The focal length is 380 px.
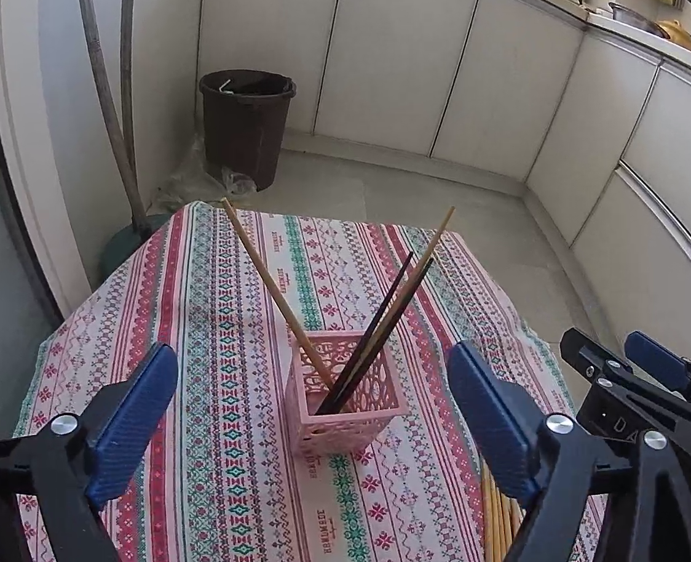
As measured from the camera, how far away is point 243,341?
378 millimetres

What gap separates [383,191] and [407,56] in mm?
424

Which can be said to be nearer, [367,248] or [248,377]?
[248,377]

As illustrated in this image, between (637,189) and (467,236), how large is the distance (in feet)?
1.714

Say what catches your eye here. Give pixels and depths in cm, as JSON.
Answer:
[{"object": "dark bin", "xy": [247, 122], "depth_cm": 82.7}, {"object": "patterned tablecloth", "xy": [223, 490], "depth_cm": 26.7}, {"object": "pink lattice holder", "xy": [346, 399], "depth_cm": 29.5}]

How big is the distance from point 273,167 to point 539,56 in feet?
2.976

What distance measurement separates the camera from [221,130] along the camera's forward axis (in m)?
0.844

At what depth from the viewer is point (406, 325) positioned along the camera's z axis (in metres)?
0.431

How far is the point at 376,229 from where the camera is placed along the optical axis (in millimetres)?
547

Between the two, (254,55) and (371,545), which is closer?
(371,545)

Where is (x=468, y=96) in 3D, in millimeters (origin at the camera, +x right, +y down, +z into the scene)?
(396, -561, 1041)

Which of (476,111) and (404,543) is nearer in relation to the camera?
(404,543)

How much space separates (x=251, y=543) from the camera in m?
0.242

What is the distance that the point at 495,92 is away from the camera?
102.3 centimetres

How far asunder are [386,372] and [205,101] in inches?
32.70

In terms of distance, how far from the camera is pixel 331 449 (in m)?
0.305

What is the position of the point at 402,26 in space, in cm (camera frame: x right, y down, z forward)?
(17.7, -70.7, 88.8)

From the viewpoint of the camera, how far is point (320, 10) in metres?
0.852
